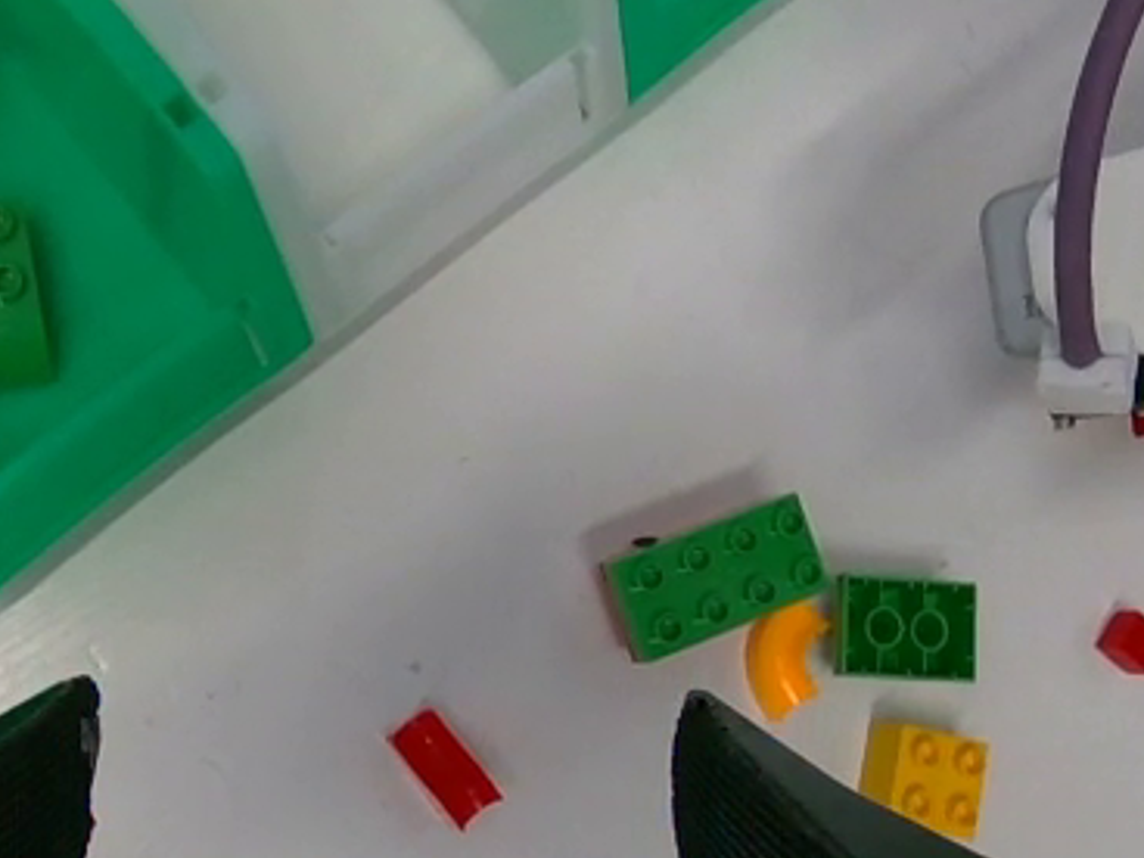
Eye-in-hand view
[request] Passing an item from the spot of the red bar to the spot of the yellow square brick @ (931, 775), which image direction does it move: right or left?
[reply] Right.
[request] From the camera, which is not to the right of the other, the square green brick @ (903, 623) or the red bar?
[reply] The red bar.
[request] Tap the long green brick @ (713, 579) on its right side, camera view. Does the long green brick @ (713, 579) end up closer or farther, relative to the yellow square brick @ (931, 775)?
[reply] Farther.
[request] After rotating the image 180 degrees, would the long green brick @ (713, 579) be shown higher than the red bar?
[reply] No.
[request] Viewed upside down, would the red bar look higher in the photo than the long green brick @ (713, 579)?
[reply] Yes.
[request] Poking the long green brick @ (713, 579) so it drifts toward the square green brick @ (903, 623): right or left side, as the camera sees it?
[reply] Left.
